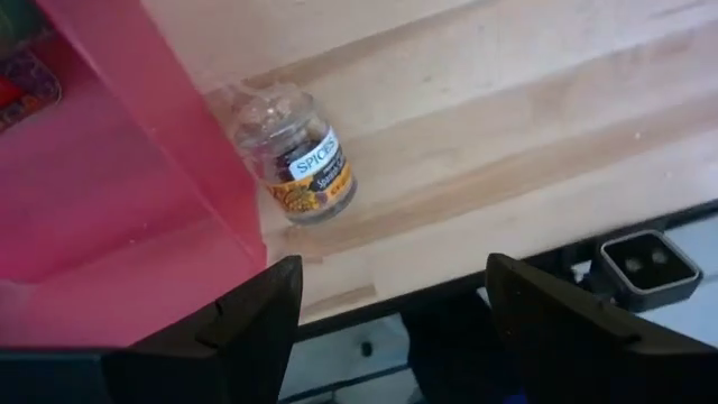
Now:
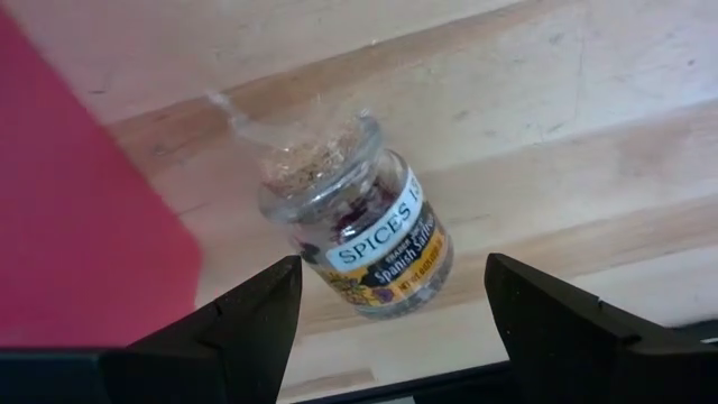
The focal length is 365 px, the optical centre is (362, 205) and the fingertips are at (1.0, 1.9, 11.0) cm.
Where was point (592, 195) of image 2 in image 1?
[516, 132]
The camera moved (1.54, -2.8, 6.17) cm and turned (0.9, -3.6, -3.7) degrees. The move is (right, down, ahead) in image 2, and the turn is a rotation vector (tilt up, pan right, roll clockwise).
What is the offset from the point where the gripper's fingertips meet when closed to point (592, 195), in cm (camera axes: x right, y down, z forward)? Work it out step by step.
Match in image 1: (516, 132)
Lens distortion: small
With the camera's turn undone = (516, 132) rotated by (-0.9, 3.6, 3.7) degrees = (548, 147)
Disparity in y = 147 − 195 = -48 px
Pixels from centre = 147 − 205 = -58 px
Depth = (focal length × move down − pixels from centre × move ahead) / disparity = (365 × (-2.8) − (-58) × 6.17) / (-48) = (-1022 − (-357.86)) / (-48) = -664.14 / (-48) = 13.8 cm
Right of the camera = (x − centre x) × depth / focal length = (592 − 362) × 13.8 / 365 = 8.7 cm
Down from the camera = (y − centre y) × depth / focal length = (195 − 205) × 13.8 / 365 = -0.4 cm
From the fingertips = (right, down, depth) − fingertips = (8.7, -0.4, 13.8) − (1.0, 1.9, 11.0) = (7.7, -2.3, 2.8) cm
Would closing now pinch that exact spot? no
